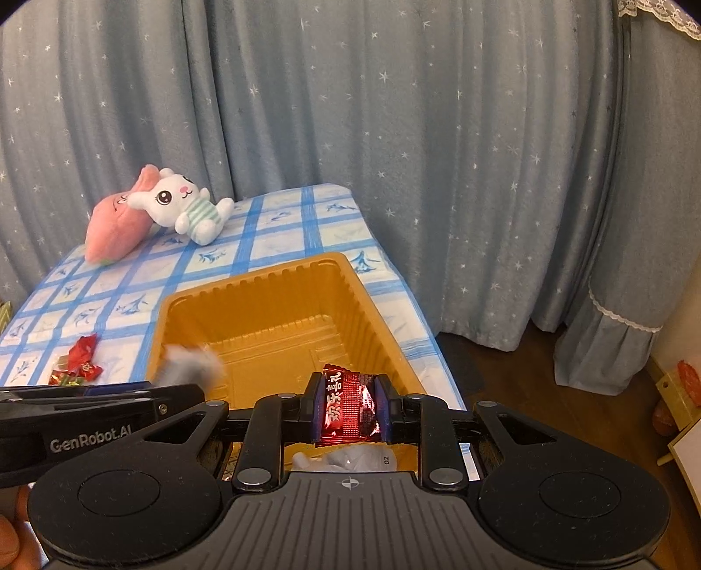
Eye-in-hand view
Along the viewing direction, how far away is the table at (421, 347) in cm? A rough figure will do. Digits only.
32

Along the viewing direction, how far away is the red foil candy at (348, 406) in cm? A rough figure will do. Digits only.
12

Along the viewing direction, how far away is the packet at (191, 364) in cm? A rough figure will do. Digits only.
17

